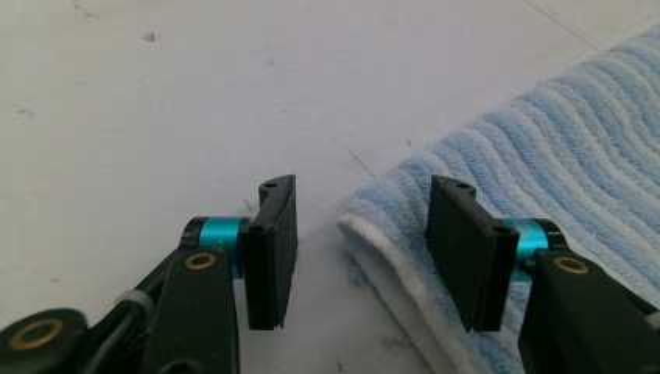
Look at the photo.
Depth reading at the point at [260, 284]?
Around 72 mm.
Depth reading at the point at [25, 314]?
Around 94 mm.
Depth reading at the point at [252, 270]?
Around 71 mm.
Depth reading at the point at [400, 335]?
Around 97 mm.
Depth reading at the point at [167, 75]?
Around 145 mm.
